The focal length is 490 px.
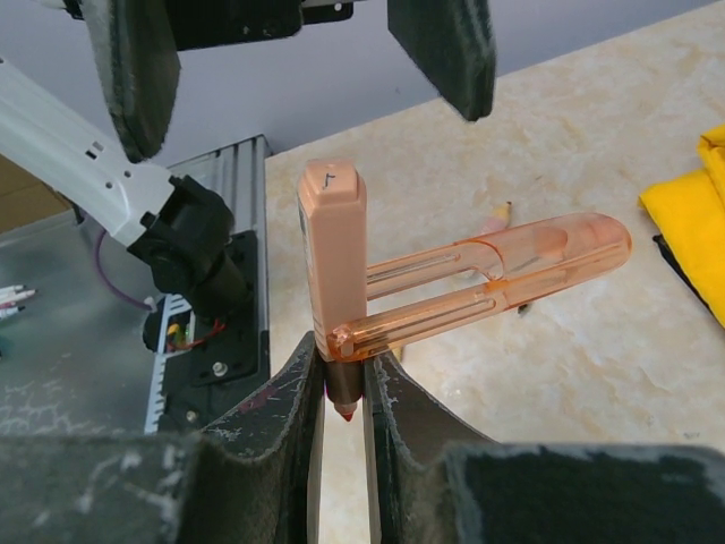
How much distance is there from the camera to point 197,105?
70.6 cm

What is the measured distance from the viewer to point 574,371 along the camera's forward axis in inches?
15.25

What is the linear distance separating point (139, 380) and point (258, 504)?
20.20 inches

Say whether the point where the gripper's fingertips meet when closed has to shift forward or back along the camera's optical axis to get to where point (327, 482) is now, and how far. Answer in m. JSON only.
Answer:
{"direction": "forward", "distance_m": 0.241}

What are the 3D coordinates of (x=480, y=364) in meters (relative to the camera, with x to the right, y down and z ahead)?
(0.100, 0.078, 0.414)

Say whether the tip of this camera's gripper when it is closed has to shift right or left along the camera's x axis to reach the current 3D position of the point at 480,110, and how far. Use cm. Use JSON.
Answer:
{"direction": "right", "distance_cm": 2.7}

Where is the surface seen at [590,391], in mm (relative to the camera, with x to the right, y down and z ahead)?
(175, 92, 374)

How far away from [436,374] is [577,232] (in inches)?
11.67

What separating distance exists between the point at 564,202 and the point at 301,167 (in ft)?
1.12

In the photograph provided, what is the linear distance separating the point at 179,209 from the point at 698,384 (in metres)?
0.44

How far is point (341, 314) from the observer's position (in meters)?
0.12

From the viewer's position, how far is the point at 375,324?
122 mm

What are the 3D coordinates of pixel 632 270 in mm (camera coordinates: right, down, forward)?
(236, -2, 427)

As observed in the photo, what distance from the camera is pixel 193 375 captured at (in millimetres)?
483

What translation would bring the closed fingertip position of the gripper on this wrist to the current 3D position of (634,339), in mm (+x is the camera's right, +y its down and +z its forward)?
(222, 32, 240)

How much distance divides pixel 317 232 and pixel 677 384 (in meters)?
0.36

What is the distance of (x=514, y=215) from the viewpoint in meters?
0.50

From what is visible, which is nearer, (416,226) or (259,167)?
(416,226)

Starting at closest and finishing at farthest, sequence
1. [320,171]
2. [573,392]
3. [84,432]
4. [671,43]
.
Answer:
[320,171]
[573,392]
[84,432]
[671,43]

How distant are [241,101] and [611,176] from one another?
0.50 metres

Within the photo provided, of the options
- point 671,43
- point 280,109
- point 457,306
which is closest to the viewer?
point 457,306

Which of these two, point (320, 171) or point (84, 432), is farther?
point (84, 432)

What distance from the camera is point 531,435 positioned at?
0.37 m

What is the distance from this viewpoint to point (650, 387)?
0.36 m

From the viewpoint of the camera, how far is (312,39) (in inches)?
25.64

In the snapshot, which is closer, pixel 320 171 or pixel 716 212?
pixel 320 171

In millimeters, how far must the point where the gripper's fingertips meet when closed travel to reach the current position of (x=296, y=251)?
427
